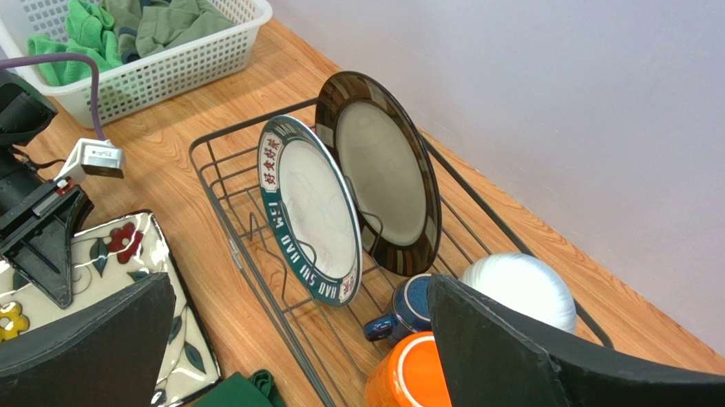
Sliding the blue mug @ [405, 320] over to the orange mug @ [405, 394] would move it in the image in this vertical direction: down.
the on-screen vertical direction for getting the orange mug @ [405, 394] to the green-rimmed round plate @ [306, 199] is up
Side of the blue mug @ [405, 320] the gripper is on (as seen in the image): left
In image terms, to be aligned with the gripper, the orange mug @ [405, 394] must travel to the left.
